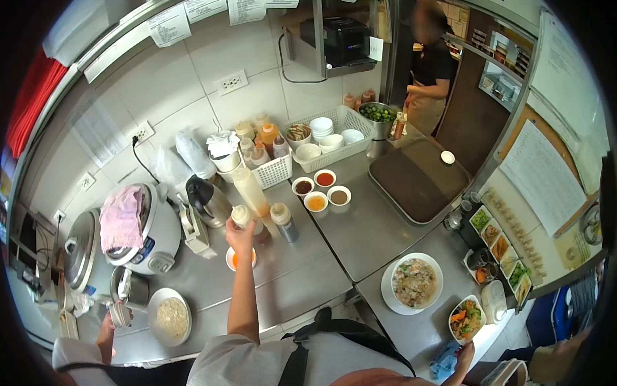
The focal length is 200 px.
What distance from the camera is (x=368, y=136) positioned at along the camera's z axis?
0.87 m

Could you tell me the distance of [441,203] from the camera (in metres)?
0.70

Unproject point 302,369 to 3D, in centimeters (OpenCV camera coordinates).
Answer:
(-0.7, 21.0, 17.3)

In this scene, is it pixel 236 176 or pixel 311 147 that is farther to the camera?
pixel 311 147

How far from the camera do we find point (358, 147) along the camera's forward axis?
0.86 metres

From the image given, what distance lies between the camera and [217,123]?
71.4cm

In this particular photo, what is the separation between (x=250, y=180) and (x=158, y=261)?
468 mm

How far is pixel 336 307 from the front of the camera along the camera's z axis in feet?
4.05

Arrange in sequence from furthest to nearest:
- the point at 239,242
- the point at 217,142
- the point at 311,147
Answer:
the point at 311,147
the point at 217,142
the point at 239,242

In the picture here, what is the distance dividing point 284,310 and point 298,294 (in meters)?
0.07

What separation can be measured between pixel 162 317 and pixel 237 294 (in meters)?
0.39

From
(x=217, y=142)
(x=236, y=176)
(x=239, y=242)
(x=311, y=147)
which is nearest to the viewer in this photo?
(x=239, y=242)

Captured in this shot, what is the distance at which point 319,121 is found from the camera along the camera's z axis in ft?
2.89

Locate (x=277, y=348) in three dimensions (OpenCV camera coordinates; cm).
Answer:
(-4.3, 21.6, 21.8)

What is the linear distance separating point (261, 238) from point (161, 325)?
52.9 centimetres

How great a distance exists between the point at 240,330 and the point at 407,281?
0.48 metres

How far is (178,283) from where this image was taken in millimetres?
616

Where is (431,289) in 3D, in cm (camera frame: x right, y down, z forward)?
(37.0, 28.6, 47.2)

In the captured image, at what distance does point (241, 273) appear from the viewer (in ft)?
1.53

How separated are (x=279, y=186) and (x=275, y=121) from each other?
290mm

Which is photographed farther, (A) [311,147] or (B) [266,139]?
(A) [311,147]

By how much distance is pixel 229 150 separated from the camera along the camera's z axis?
73.8cm
